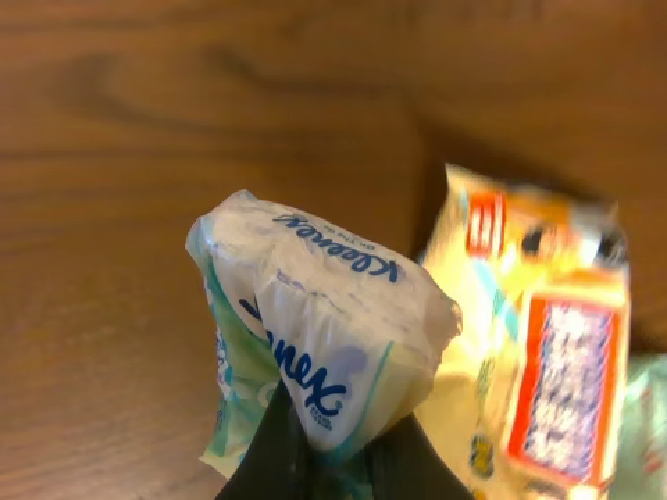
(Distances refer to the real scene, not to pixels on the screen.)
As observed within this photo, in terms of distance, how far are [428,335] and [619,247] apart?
19.4 cm

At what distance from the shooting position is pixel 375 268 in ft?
0.278

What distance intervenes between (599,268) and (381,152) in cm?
12.8

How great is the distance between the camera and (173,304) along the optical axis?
231mm

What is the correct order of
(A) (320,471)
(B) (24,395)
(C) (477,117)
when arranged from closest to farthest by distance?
(A) (320,471) → (B) (24,395) → (C) (477,117)

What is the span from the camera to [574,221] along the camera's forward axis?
22.0 cm

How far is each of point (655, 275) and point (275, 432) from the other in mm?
316

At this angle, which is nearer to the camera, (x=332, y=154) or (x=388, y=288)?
(x=388, y=288)

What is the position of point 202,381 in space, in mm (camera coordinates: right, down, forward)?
(-68, 68, 231)

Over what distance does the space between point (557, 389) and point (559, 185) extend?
0.134 m

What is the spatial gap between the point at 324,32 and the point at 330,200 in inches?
3.90

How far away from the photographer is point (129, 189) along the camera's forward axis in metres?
0.230

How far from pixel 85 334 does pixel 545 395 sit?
226 mm

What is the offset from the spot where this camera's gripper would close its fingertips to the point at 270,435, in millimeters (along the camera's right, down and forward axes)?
(-8, -6, -27)

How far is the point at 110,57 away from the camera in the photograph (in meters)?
0.233

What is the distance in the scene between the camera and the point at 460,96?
27.7 centimetres

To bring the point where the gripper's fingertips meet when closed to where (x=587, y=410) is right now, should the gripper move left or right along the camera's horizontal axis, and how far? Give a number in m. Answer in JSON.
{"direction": "right", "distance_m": 0.120}

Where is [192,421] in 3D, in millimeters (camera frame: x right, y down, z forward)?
(-72, 88, 228)

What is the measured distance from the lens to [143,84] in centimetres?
23.6

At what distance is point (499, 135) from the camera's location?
280 millimetres

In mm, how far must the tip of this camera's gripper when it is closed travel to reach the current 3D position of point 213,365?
153

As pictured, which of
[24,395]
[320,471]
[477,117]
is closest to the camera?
[320,471]

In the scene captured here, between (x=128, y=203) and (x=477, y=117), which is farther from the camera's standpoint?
(x=477, y=117)

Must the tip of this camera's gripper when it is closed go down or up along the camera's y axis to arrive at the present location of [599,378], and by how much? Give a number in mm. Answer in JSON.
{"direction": "down", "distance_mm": 25}

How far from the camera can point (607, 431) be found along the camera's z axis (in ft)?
0.678

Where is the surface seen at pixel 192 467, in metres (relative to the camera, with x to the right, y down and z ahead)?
(-0.072, 0.110, 0.227)

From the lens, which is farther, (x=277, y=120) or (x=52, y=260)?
(x=277, y=120)
